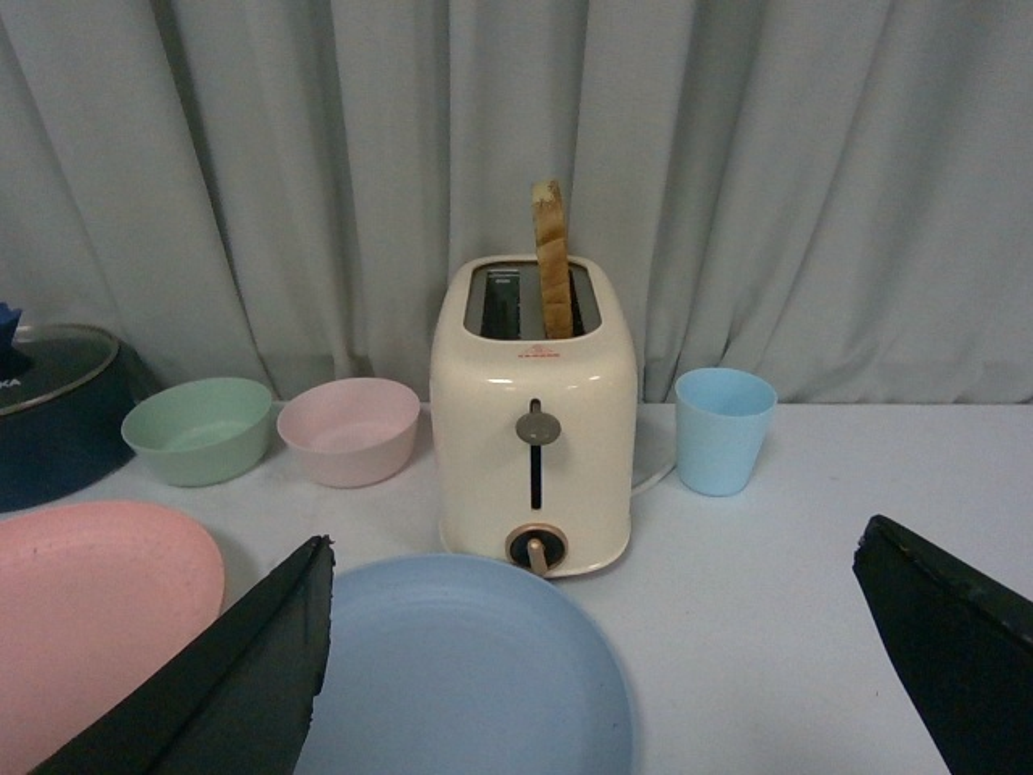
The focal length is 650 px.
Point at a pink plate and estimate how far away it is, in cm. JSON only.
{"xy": [113, 585], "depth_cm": 43.0}
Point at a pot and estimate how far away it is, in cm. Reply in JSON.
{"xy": [66, 396], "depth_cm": 49.0}
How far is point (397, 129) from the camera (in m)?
0.467
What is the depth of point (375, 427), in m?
0.592
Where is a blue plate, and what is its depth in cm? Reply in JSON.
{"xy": [468, 669], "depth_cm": 37.0}
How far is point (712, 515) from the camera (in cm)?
49.4
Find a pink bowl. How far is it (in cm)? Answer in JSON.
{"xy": [349, 428], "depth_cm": 59.0}
